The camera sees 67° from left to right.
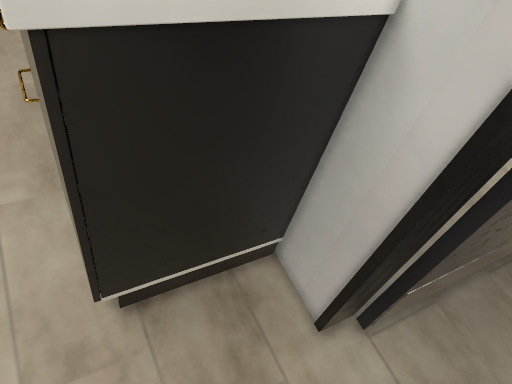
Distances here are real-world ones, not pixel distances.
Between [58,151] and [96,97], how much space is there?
0.371 ft

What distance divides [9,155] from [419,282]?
4.491 ft

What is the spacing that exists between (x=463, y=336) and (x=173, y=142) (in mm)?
1154

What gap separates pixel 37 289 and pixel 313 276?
0.781m

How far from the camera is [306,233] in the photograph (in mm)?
1118

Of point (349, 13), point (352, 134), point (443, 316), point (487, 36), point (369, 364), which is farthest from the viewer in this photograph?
point (443, 316)

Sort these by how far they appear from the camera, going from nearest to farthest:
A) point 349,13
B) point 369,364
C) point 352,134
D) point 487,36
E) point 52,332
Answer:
point 487,36
point 349,13
point 352,134
point 52,332
point 369,364

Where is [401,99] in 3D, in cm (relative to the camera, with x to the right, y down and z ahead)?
(27.0, -17.2, 71.8)

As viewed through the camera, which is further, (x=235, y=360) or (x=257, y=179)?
(x=235, y=360)

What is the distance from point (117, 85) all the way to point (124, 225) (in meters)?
0.348

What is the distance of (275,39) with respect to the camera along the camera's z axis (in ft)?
2.034

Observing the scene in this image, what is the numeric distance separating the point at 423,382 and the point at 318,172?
0.711 metres

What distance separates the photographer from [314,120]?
2.749 feet

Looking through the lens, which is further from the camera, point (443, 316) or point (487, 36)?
point (443, 316)

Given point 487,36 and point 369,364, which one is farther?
point 369,364

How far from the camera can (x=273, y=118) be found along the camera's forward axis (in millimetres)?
768

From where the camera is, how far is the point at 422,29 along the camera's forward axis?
648mm

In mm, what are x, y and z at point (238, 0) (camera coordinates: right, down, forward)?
(-24, -260, 526)

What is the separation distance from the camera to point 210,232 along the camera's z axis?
1001 millimetres

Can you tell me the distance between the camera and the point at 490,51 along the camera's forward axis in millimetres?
563

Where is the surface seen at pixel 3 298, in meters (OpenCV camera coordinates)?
(-0.681, 0.287, 1.045)

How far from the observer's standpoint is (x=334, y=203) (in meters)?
0.969

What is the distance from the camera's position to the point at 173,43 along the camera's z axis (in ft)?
1.777
